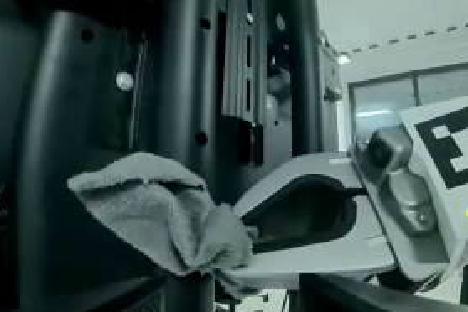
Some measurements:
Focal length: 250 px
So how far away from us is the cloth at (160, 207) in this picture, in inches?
around 4.6 inches

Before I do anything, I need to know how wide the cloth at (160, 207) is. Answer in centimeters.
around 5.0 centimeters

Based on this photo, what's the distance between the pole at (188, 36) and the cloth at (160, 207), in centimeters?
around 12.9 centimeters

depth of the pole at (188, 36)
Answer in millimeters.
around 178 millimeters

